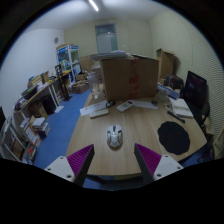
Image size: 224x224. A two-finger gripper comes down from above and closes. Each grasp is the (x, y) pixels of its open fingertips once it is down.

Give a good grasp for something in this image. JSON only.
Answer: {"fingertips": [[105, 136], [124, 136]]}

